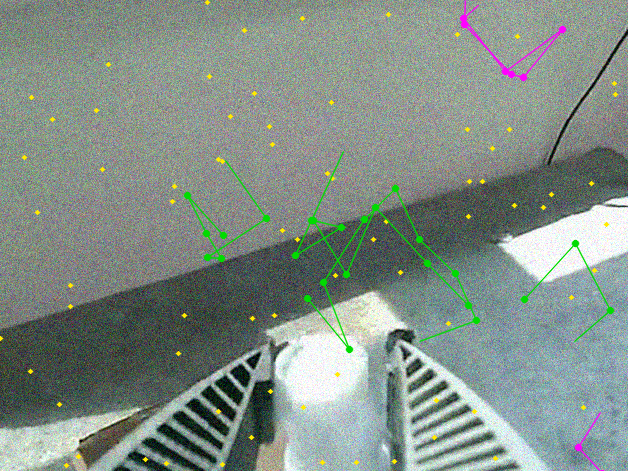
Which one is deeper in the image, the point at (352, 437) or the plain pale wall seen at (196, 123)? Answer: The plain pale wall seen at (196, 123).
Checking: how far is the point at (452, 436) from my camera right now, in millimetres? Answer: About 99 mm.
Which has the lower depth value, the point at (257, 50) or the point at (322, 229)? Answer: The point at (257, 50).
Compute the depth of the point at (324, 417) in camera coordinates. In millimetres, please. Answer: About 126 mm.
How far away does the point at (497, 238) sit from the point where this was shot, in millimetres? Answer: About 579 mm.
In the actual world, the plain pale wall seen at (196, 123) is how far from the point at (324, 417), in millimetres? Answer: About 378 mm.
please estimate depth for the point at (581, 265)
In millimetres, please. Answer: About 541 mm.
